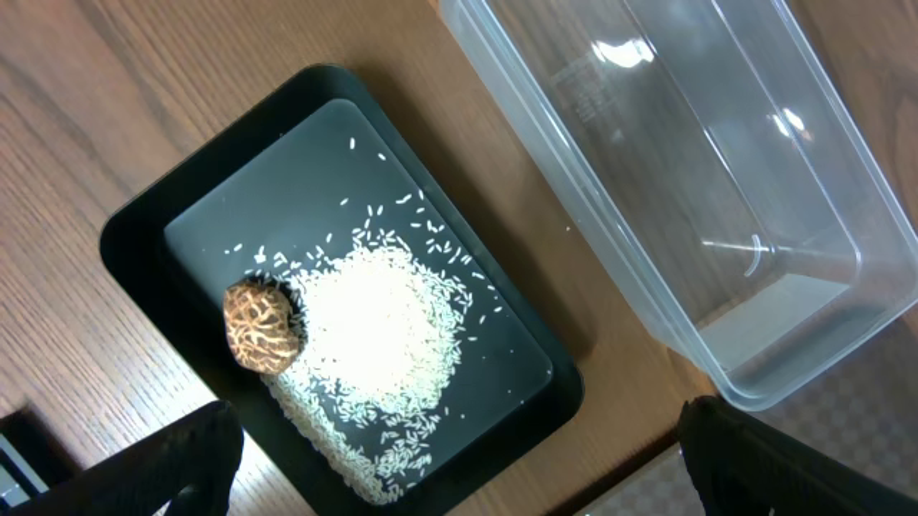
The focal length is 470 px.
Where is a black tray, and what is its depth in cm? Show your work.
Pixel: (253, 195)
Endpoints: (209, 143), (473, 488)
Size in pixels = sqrt((473 - 209)^2 + (488 - 143)^2) = 434 px
True size: about 28.4 cm
Distance = focal length * true size / size in pixels = 470 * 28.4 / 434 = 30.8 cm
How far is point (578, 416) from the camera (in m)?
0.342
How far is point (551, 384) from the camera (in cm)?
33.6
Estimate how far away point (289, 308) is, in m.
0.311
